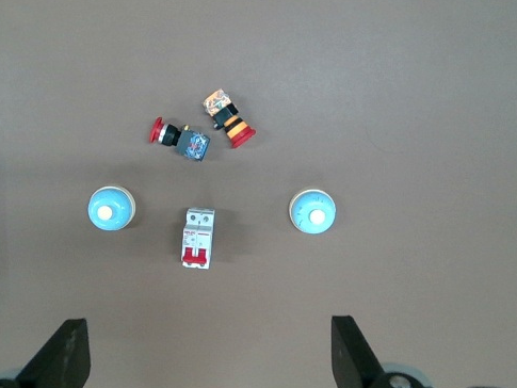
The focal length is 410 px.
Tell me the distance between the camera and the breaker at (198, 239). Approximately 21.0 inches.
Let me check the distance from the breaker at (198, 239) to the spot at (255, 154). Approximately 5.6 inches.
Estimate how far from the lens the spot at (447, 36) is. Approximately 22.0 inches.
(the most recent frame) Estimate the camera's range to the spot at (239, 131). Approximately 21.4 inches.
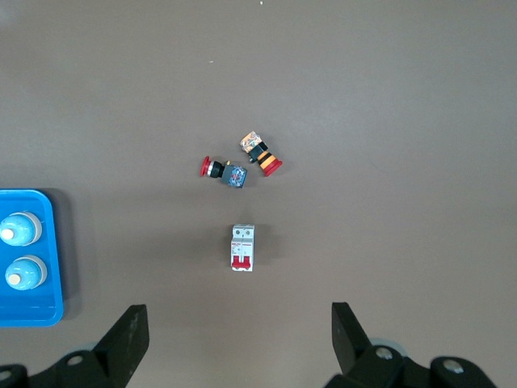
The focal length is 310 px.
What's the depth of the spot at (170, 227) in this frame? Approximately 23.0 inches.
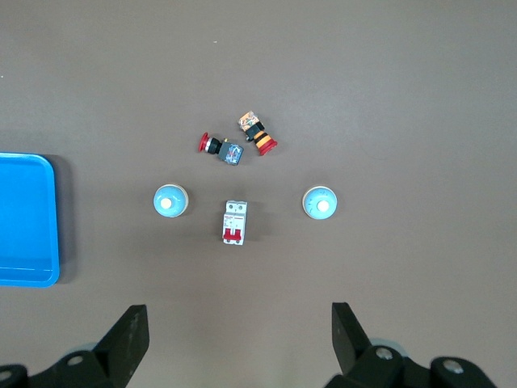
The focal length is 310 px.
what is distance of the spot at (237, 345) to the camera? Approximately 25.8 inches.
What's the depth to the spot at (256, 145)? Approximately 22.6 inches.
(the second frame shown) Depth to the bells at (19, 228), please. Approximately 21.9 inches.
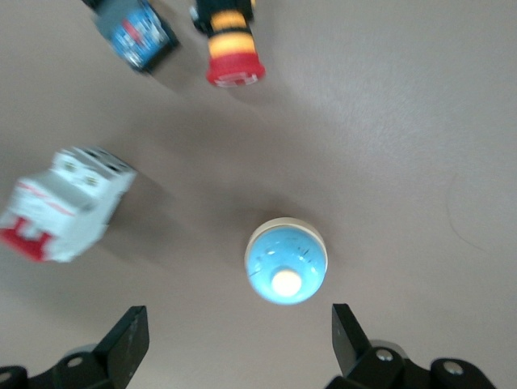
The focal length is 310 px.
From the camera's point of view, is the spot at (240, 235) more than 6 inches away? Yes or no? Yes.
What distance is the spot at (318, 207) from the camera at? Approximately 9.5 inches.
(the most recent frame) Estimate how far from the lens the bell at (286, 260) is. Approximately 8.4 inches.
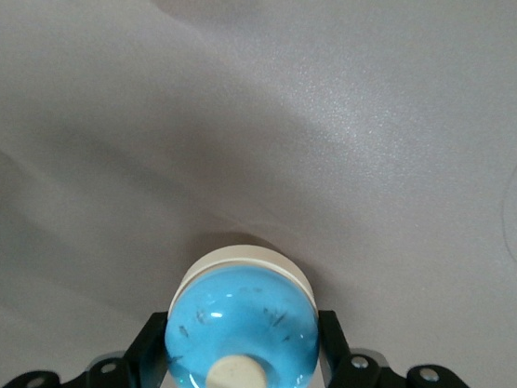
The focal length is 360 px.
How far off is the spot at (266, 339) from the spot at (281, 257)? Approximately 1.4 inches.
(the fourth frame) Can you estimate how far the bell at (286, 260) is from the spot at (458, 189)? Approximately 5.4 inches.
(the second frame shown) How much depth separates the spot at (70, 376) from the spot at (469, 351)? Approximately 20.0 inches.
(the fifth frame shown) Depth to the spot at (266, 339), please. Approximately 4.7 inches.
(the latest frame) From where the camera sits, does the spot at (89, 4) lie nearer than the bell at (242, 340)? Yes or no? No.
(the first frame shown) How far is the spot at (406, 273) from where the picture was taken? Approximately 24.5 inches.
